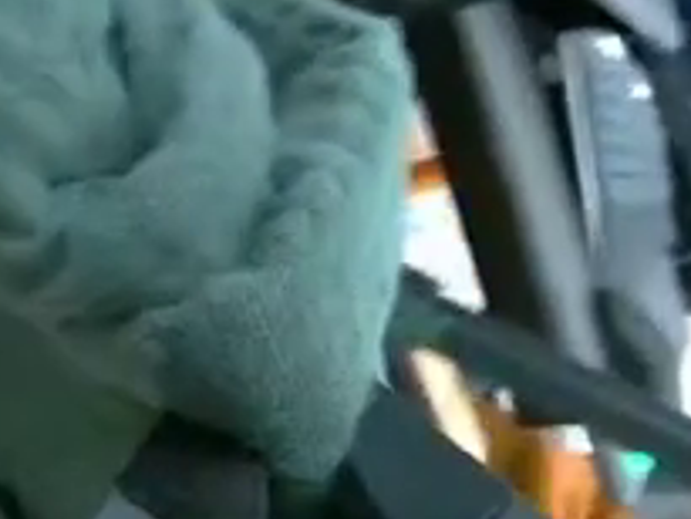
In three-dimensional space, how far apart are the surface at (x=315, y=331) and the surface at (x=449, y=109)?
26.4 inches
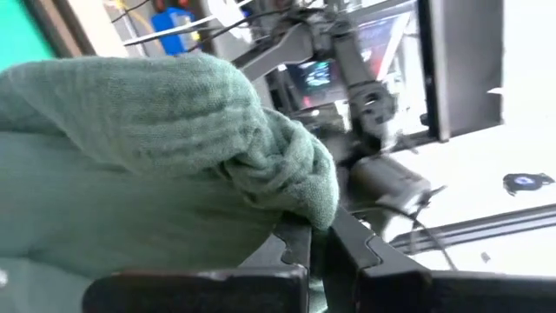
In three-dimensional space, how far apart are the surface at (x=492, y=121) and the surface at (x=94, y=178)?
131.1 inches
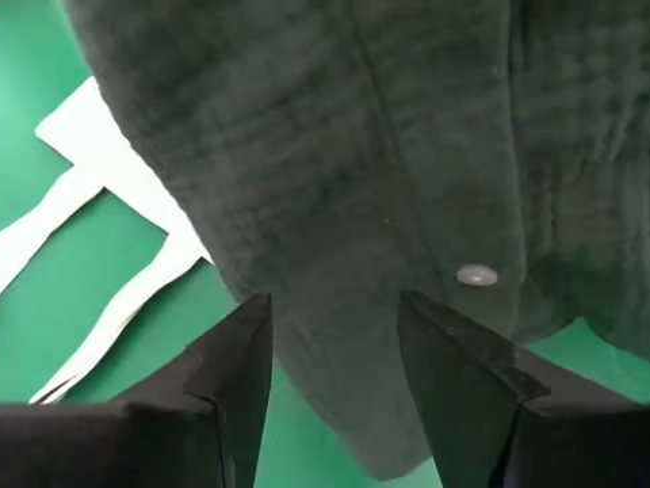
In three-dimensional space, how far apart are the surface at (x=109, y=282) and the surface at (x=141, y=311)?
1.5 inches
